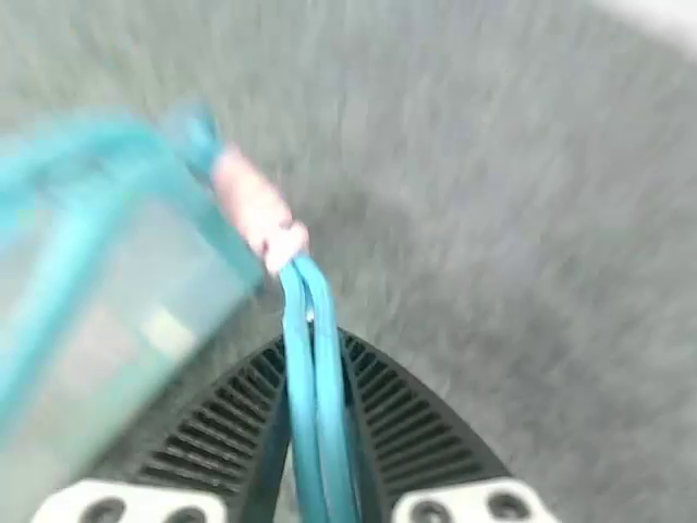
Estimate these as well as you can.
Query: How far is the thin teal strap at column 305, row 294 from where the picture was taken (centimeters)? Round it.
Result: The camera is 13 cm from the thin teal strap at column 305, row 294.
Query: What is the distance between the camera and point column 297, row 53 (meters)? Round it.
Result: Somewhere near 0.26 m.
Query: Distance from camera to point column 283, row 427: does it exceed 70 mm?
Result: yes
